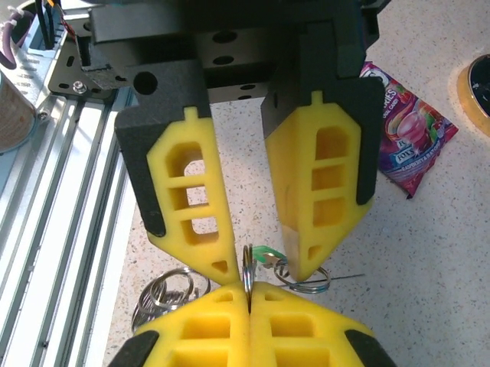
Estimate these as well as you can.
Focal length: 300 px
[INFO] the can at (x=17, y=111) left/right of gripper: left
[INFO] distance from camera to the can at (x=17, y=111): 28.8 cm
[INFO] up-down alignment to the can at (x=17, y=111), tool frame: up: 1.1 cm
